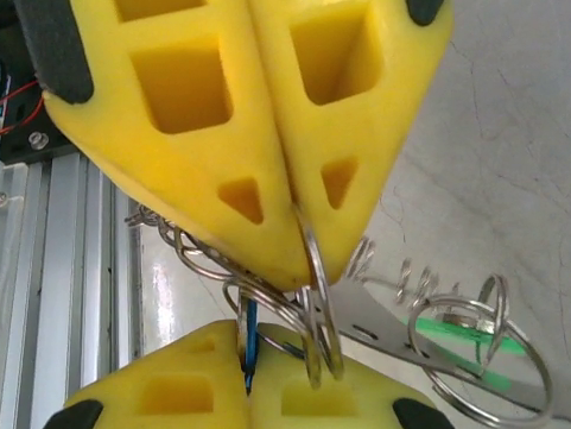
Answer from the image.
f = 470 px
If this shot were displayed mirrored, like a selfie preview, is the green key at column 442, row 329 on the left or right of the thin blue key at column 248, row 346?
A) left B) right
A
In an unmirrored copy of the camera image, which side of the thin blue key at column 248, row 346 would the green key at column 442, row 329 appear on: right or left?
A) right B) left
A
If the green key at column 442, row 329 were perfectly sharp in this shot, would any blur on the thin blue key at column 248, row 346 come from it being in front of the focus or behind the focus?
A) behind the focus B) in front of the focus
B
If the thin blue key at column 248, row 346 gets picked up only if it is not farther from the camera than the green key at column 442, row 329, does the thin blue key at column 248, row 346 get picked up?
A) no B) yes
B
